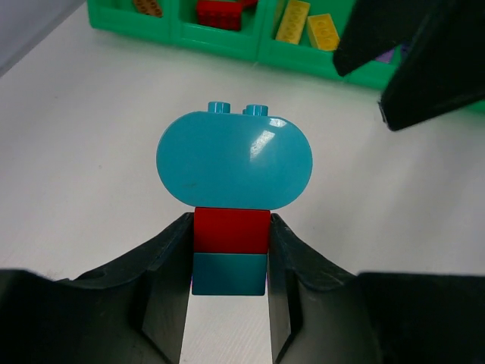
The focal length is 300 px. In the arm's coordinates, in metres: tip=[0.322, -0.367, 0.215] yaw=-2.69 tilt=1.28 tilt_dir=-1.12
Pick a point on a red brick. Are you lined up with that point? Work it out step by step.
Red brick: pixel (231, 230)
Where the gripper would land if lowered straight down: (228, 220)
Error right in the image ≈ 0.002 m
Error up in the image ≈ -0.010 m
Image right, in the arm's axes = (cos(yaw), sin(yaw)) = (cos(-2.69), sin(-2.69)) = (-0.900, -0.436)
Image up, in the arm's axes = (-sin(yaw), cos(yaw)) = (0.436, -0.900)
Move = error right · image right + error up · image up = 0.002 · (-0.900, -0.436) + (-0.010) · (0.436, -0.900) = (-0.006, 0.008) m
New position = tip + move = (0.322, -0.367) + (-0.006, 0.008) = (0.316, -0.359) m
Length of the move = √((-0.006)² + 0.008²) = 0.010 m
Lined up (within 0.02 m)? 0.010 < 0.02, so yes
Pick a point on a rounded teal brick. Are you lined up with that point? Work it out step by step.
Rounded teal brick: pixel (234, 159)
Where the gripper would land if lowered straight down: (228, 220)
Error right in the image ≈ 0.003 m
Error up in the image ≈ 0.014 m
Image right, in the arm's axes = (cos(yaw), sin(yaw)) = (cos(-2.69), sin(-2.69)) = (-0.900, -0.436)
Image up, in the arm's axes = (-sin(yaw), cos(yaw)) = (0.436, -0.900)
Move = error right · image right + error up · image up = 0.003 · (-0.900, -0.436) + 0.014 · (0.436, -0.900) = (0.003, -0.014) m
New position = tip + move = (0.322, -0.367) + (0.003, -0.014) = (0.325, -0.381) m
Length of the move = √(0.003² + (-0.014)²) = 0.014 m
Lined up (within 0.02 m)? 0.014 < 0.02, so yes
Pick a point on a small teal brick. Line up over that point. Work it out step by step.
Small teal brick: pixel (229, 274)
Where the gripper would land if lowered straight down: (228, 220)
Error right in the image ≈ 0.001 m
Error up in the image ≈ -0.027 m
Image right, in the arm's axes = (cos(yaw), sin(yaw)) = (cos(-2.69), sin(-2.69)) = (-0.900, -0.436)
Image up, in the arm's axes = (-sin(yaw), cos(yaw)) = (0.436, -0.900)
Move = error right · image right + error up · image up = 0.001 · (-0.900, -0.436) + (-0.027) · (0.436, -0.900) = (-0.013, 0.024) m
New position = tip + move = (0.322, -0.367) + (-0.013, 0.024) = (0.309, -0.343) m
Length of the move = √((-0.013)² + 0.024²) = 0.027 m
Lined up before moving (within 0.02 m)? 0.027 ≥ 0.02, so no
